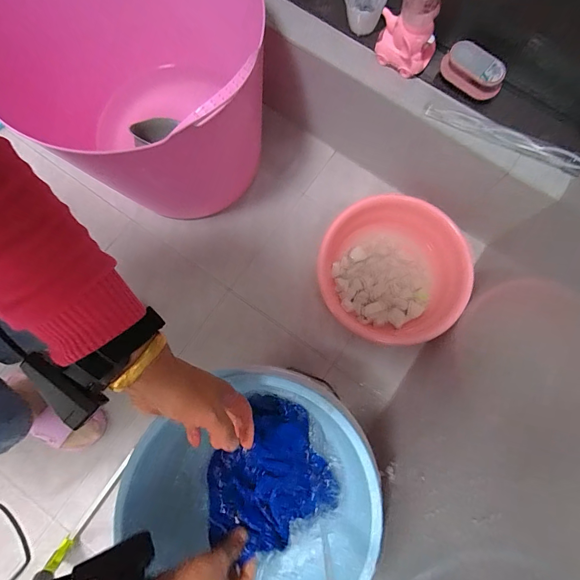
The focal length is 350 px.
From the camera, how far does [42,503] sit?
0.757 metres

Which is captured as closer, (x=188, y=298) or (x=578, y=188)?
(x=578, y=188)

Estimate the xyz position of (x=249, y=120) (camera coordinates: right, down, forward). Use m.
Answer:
(-0.094, -0.393, 0.802)

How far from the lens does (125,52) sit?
0.790 metres

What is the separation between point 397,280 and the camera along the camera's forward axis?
32.22 inches

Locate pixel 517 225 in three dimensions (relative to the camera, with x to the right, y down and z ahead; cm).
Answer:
(51.3, -14.6, 75.9)

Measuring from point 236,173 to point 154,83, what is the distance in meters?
0.271

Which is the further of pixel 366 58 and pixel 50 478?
pixel 50 478

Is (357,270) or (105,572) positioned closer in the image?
(105,572)

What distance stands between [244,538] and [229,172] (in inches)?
30.73

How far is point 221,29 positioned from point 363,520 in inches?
34.38

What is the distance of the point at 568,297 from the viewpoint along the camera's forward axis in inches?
27.73

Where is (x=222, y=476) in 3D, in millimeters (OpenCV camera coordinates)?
(-89, 245, 462)

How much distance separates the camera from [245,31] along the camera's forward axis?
0.657 metres

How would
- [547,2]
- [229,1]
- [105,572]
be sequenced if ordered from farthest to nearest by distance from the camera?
[547,2] → [229,1] → [105,572]

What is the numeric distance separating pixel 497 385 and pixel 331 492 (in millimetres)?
514

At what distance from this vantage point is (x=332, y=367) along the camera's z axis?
0.799 m

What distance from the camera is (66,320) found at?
0.848ft

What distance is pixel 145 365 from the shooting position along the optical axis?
29.1cm

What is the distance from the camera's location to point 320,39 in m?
0.711

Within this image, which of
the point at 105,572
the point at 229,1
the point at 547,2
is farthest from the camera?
the point at 547,2

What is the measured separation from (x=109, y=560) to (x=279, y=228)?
2.194 feet

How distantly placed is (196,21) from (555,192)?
30.32 inches
